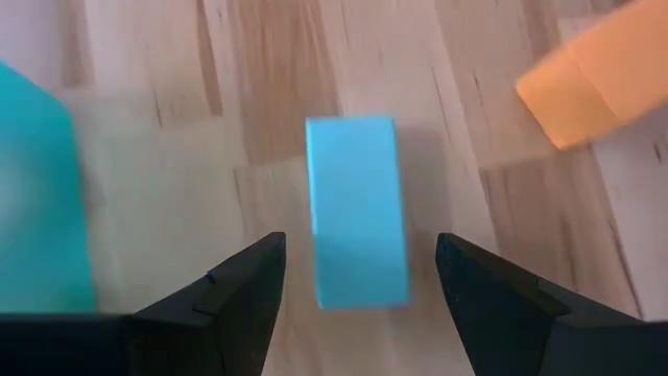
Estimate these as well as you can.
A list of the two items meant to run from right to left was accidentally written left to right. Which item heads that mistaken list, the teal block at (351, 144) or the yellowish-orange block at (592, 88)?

the teal block

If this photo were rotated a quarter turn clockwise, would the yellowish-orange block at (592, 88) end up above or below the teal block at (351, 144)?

below

